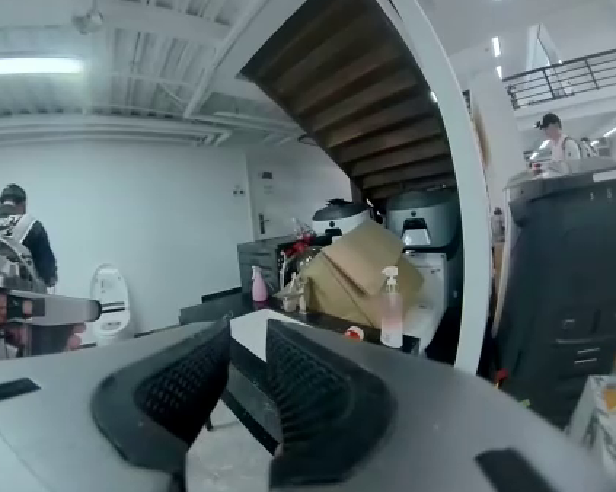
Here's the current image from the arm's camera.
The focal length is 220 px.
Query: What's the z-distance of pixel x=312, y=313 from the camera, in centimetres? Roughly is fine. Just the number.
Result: 106
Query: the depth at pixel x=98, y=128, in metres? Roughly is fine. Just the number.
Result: 1.38
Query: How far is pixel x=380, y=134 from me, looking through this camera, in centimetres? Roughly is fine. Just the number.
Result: 221
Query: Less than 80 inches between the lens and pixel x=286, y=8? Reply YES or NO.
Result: YES
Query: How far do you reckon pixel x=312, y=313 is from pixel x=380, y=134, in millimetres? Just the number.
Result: 2041
